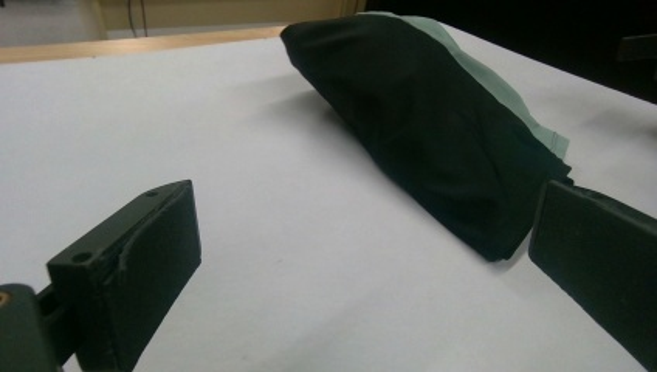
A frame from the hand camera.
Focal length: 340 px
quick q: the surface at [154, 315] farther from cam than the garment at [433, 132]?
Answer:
Nope.
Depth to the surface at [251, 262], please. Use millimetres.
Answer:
182 mm.
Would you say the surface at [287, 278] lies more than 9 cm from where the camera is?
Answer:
Yep.
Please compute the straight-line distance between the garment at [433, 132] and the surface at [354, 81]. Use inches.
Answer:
2.8 in.
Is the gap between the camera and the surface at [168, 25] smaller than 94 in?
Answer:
Yep.
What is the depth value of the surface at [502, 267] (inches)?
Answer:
8.1 in.
